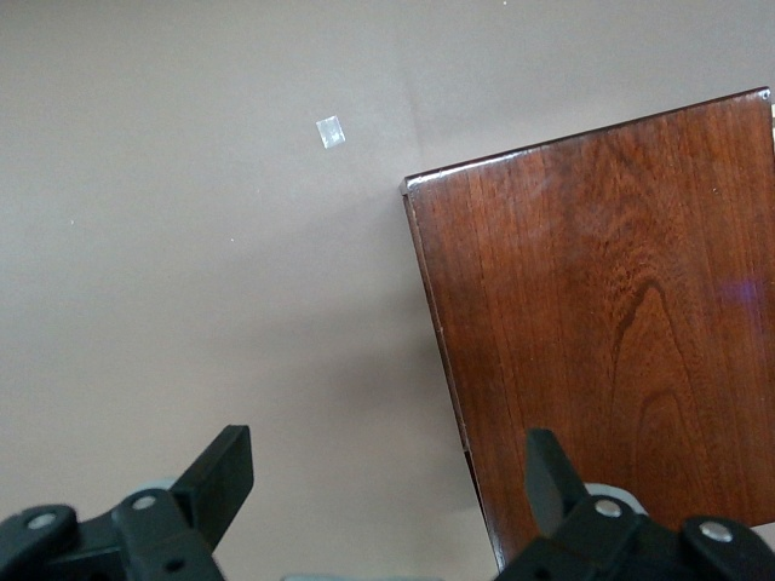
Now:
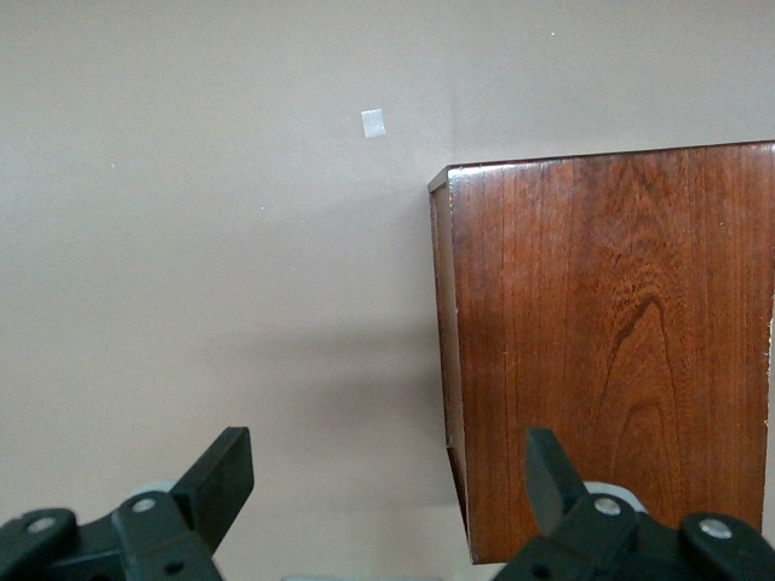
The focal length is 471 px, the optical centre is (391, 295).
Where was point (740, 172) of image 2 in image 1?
[727, 130]
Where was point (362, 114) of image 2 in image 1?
[317, 124]
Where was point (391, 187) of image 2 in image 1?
[361, 195]
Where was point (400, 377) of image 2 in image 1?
[404, 388]
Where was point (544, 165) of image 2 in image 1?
[510, 159]
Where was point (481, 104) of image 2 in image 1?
[441, 92]
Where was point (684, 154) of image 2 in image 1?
[662, 120]
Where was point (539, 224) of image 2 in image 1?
[515, 223]
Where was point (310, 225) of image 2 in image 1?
[284, 249]
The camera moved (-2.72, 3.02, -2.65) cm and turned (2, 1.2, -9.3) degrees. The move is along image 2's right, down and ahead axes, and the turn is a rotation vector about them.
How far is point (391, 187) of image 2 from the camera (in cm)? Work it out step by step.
Same point in image 1: (361, 195)
Lens distortion: small
Without the rotation = (361, 195) rotated by (-2, -1.2, 9.3) degrees = (367, 208)
Shift in x = 367 - 391 = -24 px
Pixels from centre = 367 - 391 = -24 px
Depth = (focal length * move right - pixels from centre * move ahead) / shift = (471 * (-2.72) - (-24) * (-2.65)) / (-24) = (-1281.12 - 63.6) / (-24) = -1344.72 / (-24) = 56.0 cm
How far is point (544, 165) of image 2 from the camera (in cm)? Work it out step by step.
Same point in image 1: (510, 159)
Lens distortion: small
Without the rotation = (510, 159) rotated by (-2, -1.2, 9.3) degrees = (517, 197)
Shift in y = 197 - 165 = 32 px
Pixels from centre = 197 - 295 = -98 px
Depth = (focal length * move down - pixels from centre * move ahead) / shift = (471 * 3.02 - (-98) * (-2.65)) / 32 = (1422.42 - 259.7) / 32 = 1162.72 / 32 = 36.3 cm
